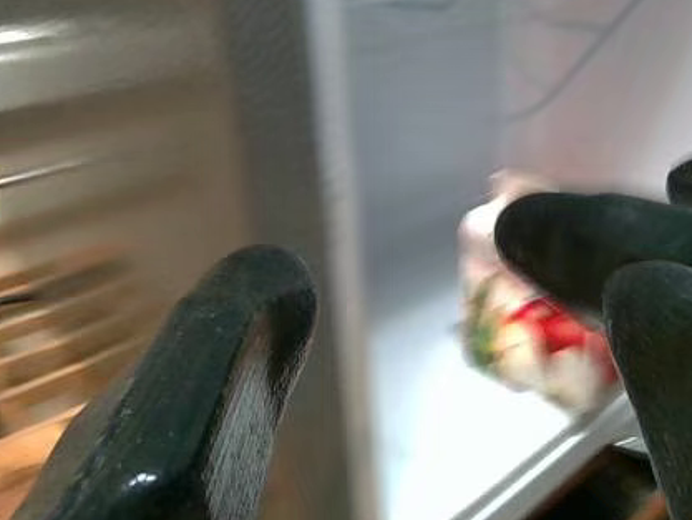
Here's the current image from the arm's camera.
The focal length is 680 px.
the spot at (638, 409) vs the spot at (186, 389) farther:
the spot at (638, 409)
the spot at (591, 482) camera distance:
328 mm
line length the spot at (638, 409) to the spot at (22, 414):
410 mm
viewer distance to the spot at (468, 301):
358 mm
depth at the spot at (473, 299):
351 mm
